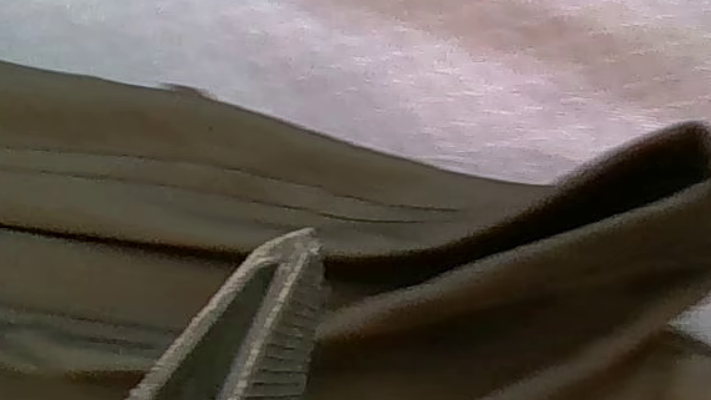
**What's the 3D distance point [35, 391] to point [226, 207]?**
50 millimeters.

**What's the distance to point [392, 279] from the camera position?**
142 millimeters.

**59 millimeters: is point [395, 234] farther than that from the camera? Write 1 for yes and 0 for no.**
1

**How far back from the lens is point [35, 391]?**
160 millimeters.

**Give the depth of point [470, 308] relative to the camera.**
133 millimeters.

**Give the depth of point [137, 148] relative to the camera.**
160 millimeters.

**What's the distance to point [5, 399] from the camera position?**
161 millimeters.

